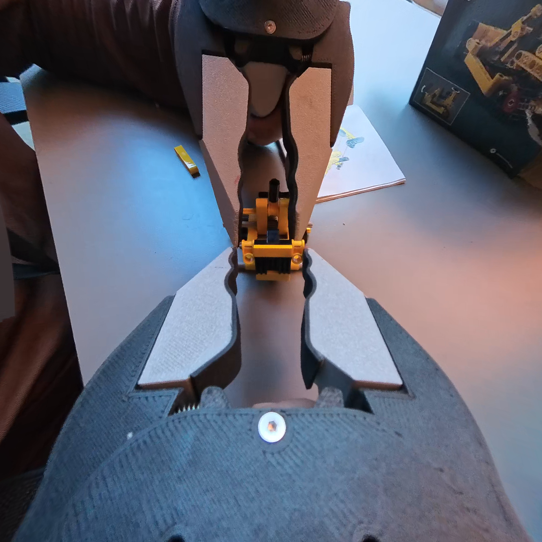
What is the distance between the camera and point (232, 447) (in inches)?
1.83

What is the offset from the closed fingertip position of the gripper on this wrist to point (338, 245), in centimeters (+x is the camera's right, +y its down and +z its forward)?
(5.6, -0.7, 3.6)

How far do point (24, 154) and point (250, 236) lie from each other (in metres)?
0.266

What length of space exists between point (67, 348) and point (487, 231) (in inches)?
15.60

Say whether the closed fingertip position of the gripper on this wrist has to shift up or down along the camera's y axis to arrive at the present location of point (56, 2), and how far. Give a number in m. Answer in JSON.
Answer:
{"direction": "up", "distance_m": 0.243}

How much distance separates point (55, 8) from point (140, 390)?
37.2 centimetres

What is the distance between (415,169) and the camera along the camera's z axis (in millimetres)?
223

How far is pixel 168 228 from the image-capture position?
0.197 meters

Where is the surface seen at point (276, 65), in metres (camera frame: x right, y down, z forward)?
(0.003, -0.126, 0.140)

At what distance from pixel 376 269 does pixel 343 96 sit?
11.8cm

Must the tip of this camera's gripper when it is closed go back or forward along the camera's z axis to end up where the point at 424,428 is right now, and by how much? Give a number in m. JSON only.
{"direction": "back", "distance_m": 0.099}

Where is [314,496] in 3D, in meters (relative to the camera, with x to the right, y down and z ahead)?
(0.008, 0.040, 0.041)

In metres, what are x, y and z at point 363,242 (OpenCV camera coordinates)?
(0.077, -0.024, 0.190)

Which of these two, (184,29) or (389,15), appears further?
(389,15)

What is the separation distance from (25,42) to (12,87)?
17.6 cm

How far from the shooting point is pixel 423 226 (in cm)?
19.6

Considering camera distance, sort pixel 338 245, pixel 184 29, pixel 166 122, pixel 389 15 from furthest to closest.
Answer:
pixel 389 15 > pixel 166 122 > pixel 338 245 > pixel 184 29

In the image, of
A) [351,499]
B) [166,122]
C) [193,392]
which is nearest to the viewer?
[351,499]

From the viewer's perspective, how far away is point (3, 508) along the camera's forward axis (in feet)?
0.526

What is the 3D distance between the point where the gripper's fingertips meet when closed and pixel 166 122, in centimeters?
21.8

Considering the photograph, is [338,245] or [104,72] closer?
[338,245]

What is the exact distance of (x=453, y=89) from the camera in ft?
0.720

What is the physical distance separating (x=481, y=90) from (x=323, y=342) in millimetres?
280

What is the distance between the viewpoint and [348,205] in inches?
8.11

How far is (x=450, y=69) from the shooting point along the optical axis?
0.213 m

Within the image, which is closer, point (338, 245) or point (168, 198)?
point (338, 245)

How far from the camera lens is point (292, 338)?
159 mm
